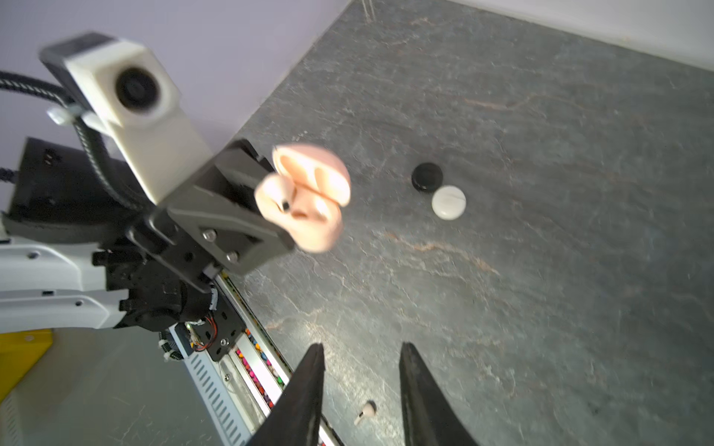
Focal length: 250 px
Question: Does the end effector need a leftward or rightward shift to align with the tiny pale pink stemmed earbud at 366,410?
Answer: right

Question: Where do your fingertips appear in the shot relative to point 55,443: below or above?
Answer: above

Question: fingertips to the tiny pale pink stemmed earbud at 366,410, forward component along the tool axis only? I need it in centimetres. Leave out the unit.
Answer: 12.8

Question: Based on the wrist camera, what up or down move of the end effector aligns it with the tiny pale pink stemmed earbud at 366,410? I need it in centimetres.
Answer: down: 28.3

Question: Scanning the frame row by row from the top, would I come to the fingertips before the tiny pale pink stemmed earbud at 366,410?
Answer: yes

